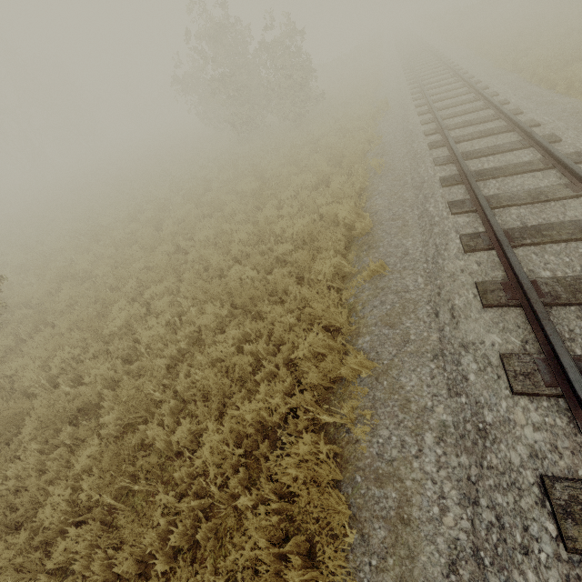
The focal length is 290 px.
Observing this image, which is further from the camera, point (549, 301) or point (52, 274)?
point (52, 274)

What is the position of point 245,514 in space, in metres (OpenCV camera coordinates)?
(-0.54, 2.66, 3.47)

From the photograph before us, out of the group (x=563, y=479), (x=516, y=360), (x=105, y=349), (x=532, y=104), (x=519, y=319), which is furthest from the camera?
(x=532, y=104)

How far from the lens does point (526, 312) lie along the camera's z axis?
3.51 metres

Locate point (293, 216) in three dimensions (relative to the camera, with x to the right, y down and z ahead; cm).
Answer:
(6, -206, 809)

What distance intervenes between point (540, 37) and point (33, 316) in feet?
83.1

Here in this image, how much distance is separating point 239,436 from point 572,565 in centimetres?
331

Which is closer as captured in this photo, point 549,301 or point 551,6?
point 549,301

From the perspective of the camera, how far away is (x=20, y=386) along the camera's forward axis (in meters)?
6.28

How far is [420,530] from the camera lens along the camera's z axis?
2525 mm

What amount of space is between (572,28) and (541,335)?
2039 cm

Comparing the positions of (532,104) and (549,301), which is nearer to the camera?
(549,301)

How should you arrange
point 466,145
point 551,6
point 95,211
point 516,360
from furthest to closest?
point 551,6
point 95,211
point 466,145
point 516,360

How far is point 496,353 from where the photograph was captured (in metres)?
3.32

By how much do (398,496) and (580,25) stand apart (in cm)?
2493

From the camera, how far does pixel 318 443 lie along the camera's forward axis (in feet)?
11.7

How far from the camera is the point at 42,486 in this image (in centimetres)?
410

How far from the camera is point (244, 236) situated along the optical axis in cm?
778

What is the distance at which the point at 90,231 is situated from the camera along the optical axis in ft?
41.0

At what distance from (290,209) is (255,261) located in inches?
89.0
